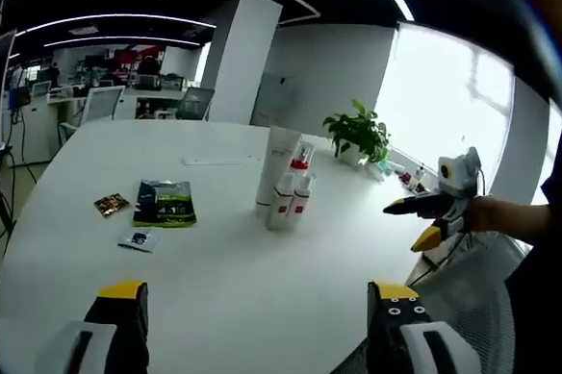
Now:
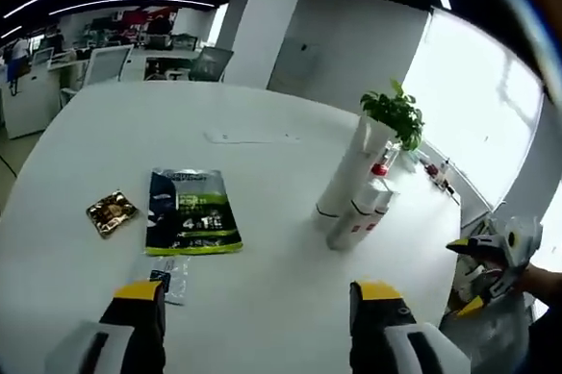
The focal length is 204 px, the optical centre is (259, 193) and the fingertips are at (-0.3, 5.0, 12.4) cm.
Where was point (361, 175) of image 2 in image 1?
[281, 169]
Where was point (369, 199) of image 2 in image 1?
[287, 183]
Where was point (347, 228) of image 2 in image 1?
[275, 209]
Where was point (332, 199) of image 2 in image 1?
[263, 192]
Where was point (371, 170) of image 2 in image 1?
[291, 165]
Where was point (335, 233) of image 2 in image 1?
[268, 216]
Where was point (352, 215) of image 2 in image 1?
[275, 198]
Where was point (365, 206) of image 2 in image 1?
[285, 189]
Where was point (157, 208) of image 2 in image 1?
[143, 202]
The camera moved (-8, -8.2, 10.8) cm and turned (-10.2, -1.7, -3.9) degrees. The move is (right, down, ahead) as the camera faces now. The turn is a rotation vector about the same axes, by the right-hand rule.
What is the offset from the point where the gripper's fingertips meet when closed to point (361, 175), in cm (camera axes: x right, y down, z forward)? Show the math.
In image 1: (281, 169)
Lens distortion: too large to triangulate
Estimated depth ~ 24.4 cm
Right of the camera ~ 13.5 cm
Down from the camera ~ -2.3 cm
From the fingertips = (right, down, depth) - fingertips = (13.5, -2.3, 24.4) - (-0.3, 5.0, 12.4) = (13.8, -7.3, 12.0) cm
If I closed now, would that point be between the fingertips? no
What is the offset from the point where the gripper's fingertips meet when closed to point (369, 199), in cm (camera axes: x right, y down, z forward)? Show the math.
In image 1: (287, 183)
Lens distortion: too large to triangulate
Estimated depth ~ 23.0 cm
Right of the camera ~ 13.9 cm
Down from the camera ~ 0.8 cm
From the fingertips = (right, down, depth) - fingertips = (13.9, 0.8, 23.0) - (-0.3, 5.0, 12.4) = (14.2, -4.2, 10.6) cm
If I closed now, would that point be between the fingertips? no
